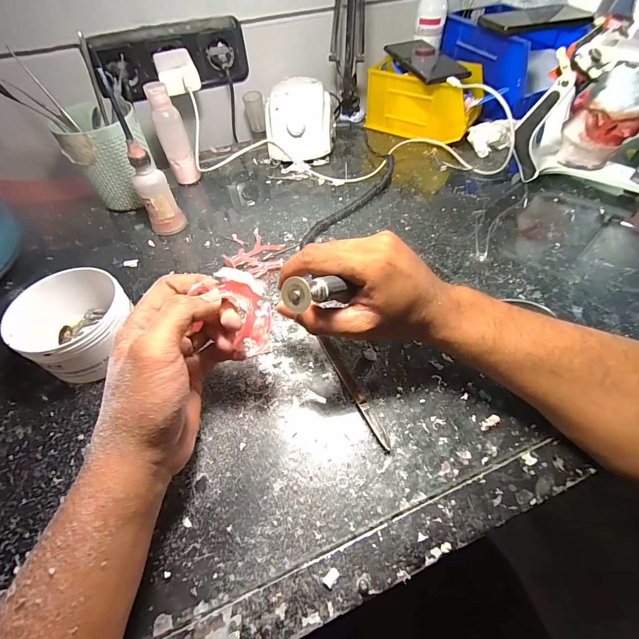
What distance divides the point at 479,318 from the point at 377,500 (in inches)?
6.10

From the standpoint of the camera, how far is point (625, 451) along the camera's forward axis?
221mm

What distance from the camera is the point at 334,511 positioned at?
0.788 ft

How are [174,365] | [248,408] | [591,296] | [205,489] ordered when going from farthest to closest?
1. [591,296]
2. [248,408]
3. [205,489]
4. [174,365]

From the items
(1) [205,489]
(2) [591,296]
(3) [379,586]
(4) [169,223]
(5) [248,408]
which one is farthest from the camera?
(4) [169,223]

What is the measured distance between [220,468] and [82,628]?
4.39 inches

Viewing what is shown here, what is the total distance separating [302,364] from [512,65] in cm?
56.8

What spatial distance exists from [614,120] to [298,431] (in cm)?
51.2

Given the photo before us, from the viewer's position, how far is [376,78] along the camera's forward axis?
1.736ft

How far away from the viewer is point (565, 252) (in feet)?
1.284

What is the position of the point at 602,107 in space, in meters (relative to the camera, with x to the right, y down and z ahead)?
(0.337, -0.252, 0.395)

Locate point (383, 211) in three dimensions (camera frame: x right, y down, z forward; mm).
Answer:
(87, -146, 448)

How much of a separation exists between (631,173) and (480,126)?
21.3 centimetres

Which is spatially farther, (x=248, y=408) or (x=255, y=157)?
(x=255, y=157)

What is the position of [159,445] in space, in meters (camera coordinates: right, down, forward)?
(-0.093, 0.073, 0.192)

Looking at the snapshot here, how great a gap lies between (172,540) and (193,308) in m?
0.165

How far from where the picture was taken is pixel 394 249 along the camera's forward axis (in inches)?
9.18

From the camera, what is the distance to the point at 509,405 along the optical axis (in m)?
0.283

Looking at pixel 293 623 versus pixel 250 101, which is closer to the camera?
pixel 293 623

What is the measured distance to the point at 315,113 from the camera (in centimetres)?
49.6

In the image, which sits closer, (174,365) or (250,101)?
(174,365)

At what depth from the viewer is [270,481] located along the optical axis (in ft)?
0.831

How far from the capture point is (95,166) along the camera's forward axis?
0.409 m
